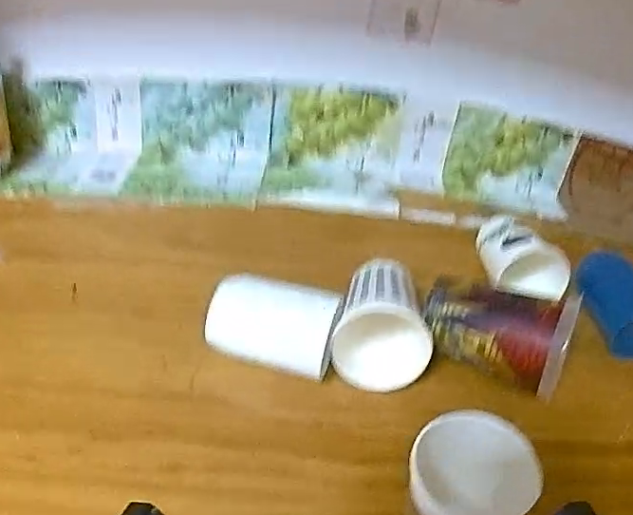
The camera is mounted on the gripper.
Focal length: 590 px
camera range to point (42, 160) (centimeters): 67
point (601, 261) depth estimate (centimeters): 52
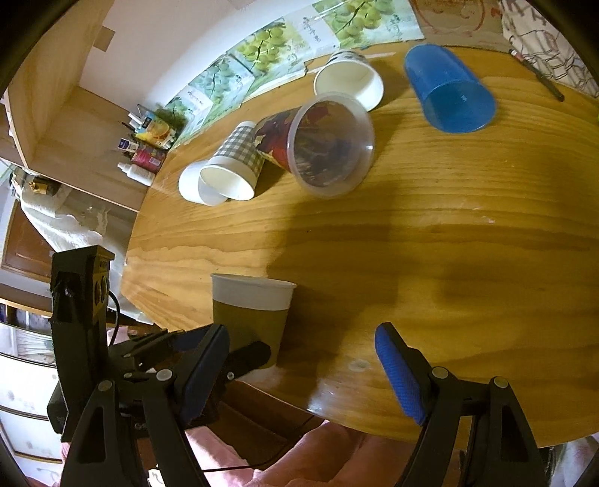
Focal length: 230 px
camera range to point (490, 193) (centimeters): 14
point (379, 308) depth estimate (centimeters): 17
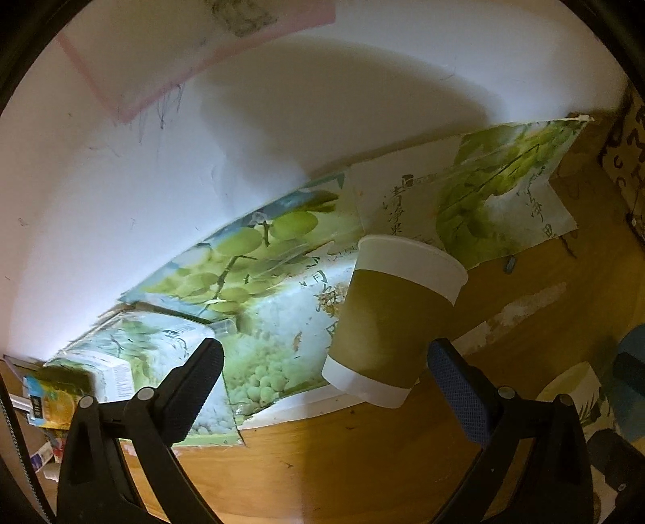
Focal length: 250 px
camera range to point (279, 156) (centimeters): 9
point (323, 409) depth estimate (centimeters): 16
